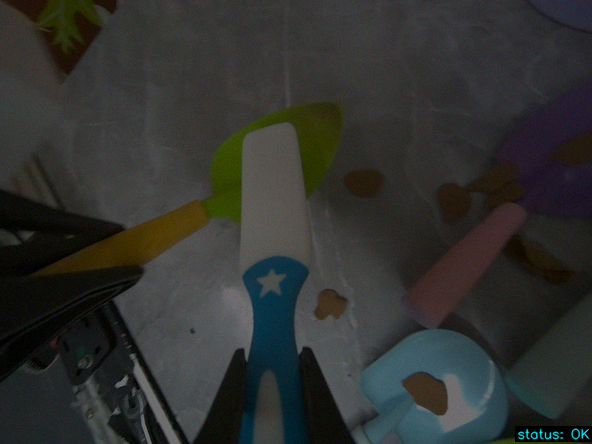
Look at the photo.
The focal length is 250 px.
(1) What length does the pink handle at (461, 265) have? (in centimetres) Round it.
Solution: close to 10 centimetres
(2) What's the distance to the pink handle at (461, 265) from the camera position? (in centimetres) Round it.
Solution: Approximately 17 centimetres.
